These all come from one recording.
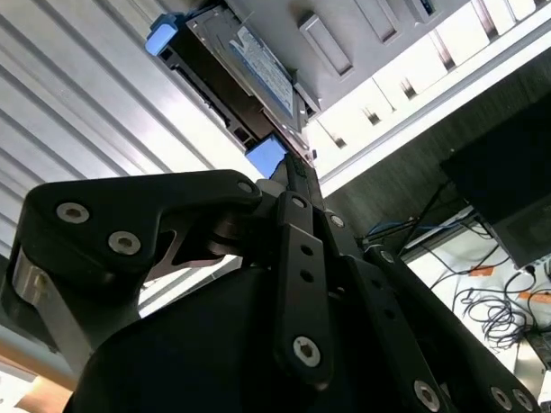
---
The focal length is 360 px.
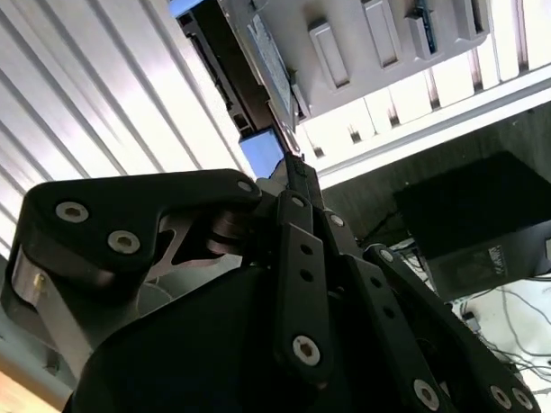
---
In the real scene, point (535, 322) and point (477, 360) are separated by 76.0 inches, point to point.
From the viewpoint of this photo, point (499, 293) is 59.4 inches away.
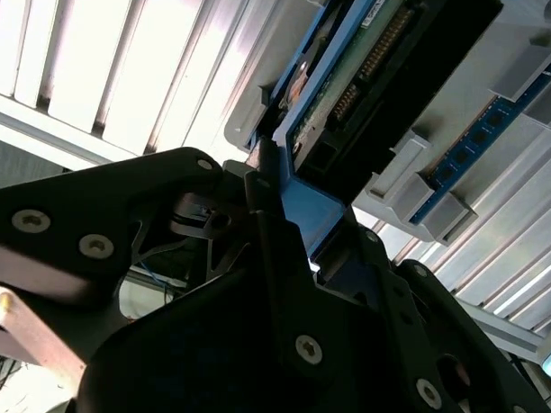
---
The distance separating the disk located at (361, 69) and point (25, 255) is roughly 3.9 inches.
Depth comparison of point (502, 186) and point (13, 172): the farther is point (13, 172).
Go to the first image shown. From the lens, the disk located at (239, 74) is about 7.2 inches away.
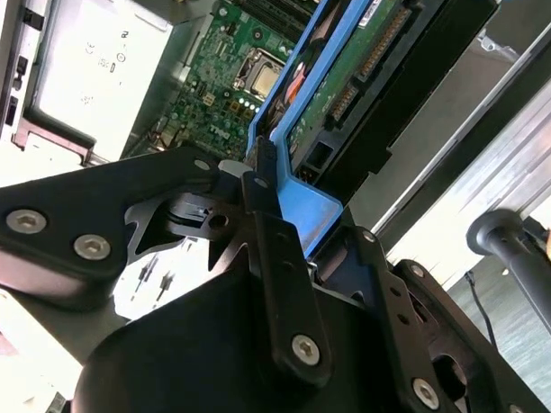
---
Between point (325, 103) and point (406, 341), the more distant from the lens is point (325, 103).
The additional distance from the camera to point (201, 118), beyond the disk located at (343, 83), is 12.1 inches.
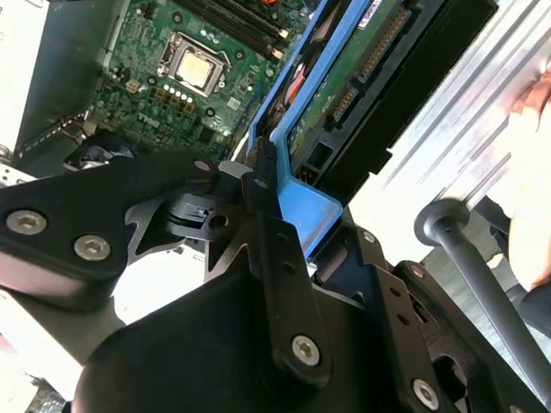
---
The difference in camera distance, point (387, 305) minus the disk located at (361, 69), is -1.3 inches.
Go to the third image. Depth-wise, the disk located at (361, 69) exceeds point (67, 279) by 1.8 inches.
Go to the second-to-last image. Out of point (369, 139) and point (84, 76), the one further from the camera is point (84, 76).
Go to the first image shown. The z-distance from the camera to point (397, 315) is 3.5 inches.
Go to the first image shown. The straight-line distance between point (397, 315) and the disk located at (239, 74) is 5.6 inches.
